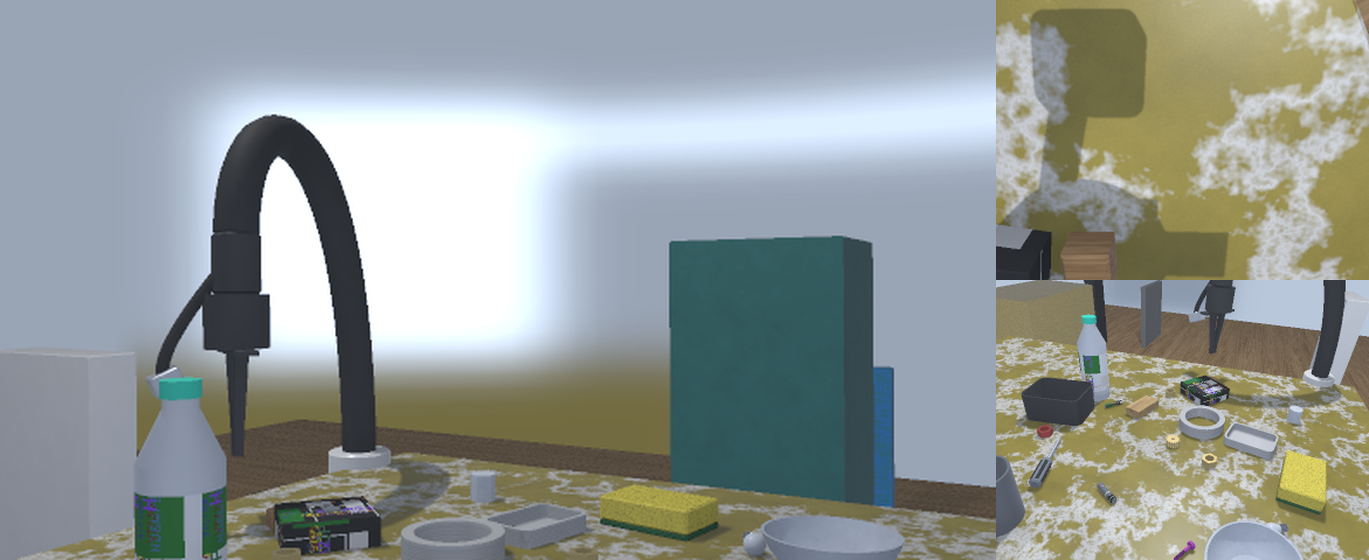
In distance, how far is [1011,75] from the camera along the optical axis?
145 mm

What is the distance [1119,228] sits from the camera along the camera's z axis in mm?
168

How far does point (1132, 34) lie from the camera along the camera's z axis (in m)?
0.14

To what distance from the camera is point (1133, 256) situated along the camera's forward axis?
0.566ft

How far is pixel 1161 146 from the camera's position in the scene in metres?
0.16

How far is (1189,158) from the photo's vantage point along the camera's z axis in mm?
158

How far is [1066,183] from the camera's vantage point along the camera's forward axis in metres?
0.16

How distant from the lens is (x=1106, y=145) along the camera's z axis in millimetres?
155
